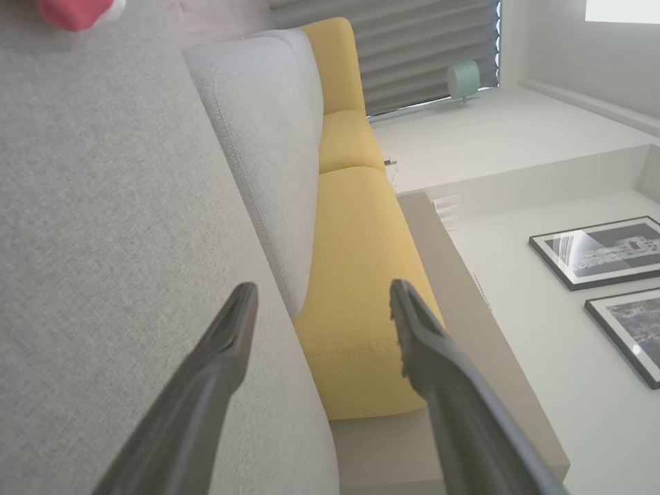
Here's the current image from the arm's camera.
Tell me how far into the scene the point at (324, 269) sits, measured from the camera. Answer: 100.3 cm
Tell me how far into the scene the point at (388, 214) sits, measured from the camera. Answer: 124.1 cm
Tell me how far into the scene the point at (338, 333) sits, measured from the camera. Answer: 79.6 cm
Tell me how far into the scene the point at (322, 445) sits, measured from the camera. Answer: 56.1 cm
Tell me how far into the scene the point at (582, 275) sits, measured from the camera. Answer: 151.5 cm
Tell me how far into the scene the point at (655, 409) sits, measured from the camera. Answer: 101.4 cm
